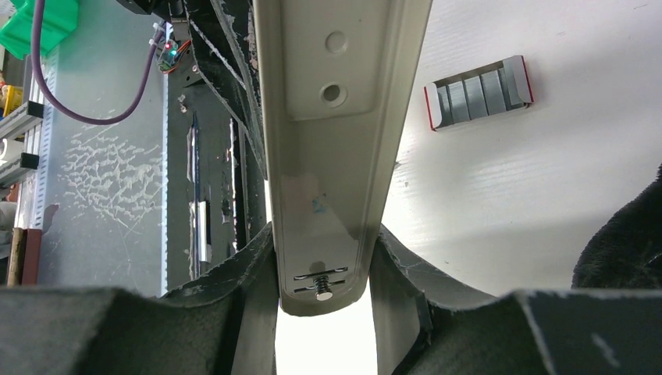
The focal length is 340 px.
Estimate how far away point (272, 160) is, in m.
0.082
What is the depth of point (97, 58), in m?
0.591
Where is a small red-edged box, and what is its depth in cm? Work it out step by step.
Location: (480, 92)
Endpoints: (471, 70), (483, 117)
Span in the image = √((483 - 471)² + (117 - 70)²) = 49 px
Real span ≈ 3.9 cm
Depth = focal length × real span / span in the image = 340 × 3.9 / 49 = 27.1 cm
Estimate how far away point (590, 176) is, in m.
0.220
